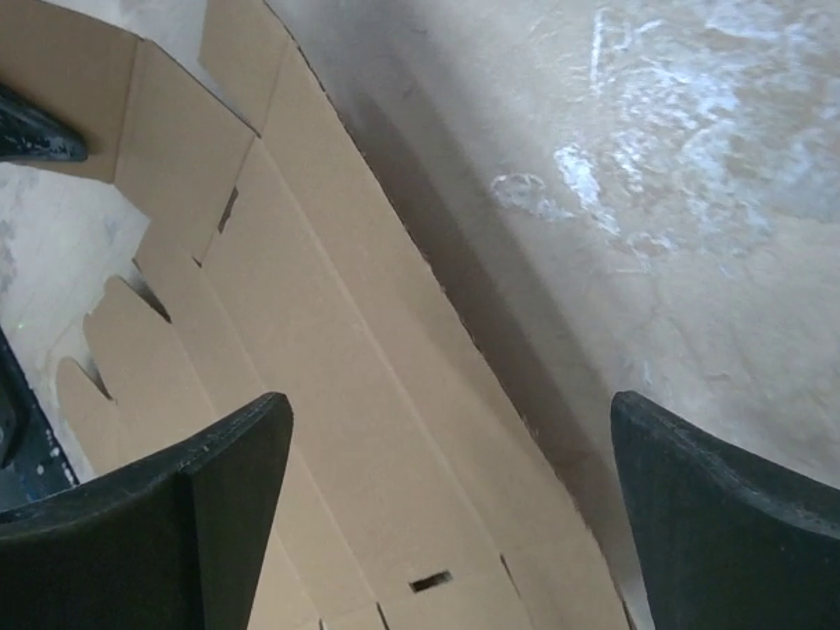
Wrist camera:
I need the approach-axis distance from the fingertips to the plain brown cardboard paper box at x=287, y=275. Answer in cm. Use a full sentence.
Along where the gripper points, the separation between its tips and the plain brown cardboard paper box is 9.2 centimeters.
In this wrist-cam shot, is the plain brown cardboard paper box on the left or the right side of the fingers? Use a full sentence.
Relative to the end effector, the plain brown cardboard paper box falls on the left.
